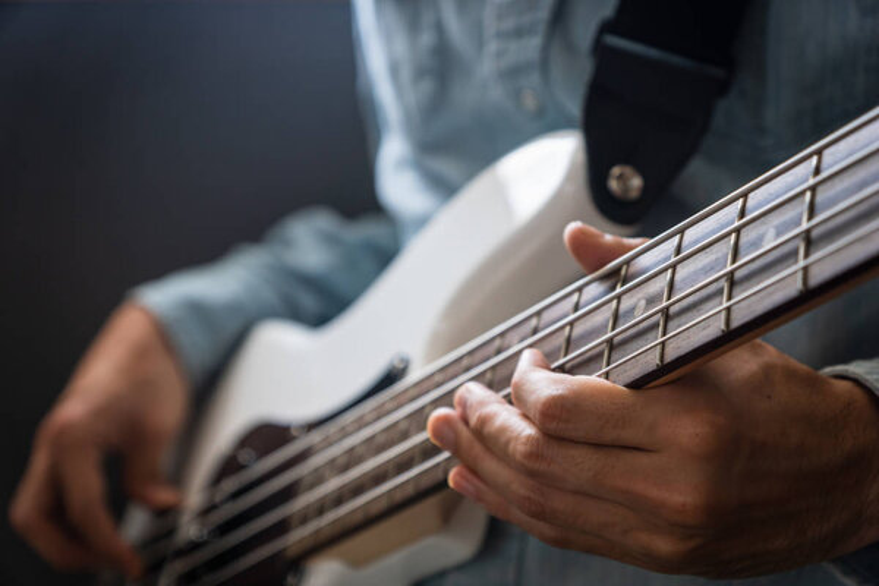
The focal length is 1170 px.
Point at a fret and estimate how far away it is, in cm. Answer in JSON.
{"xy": [805, 221], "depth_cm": 39.8}
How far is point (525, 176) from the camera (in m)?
0.585
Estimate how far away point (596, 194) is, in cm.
55.7
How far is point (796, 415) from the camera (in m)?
0.430
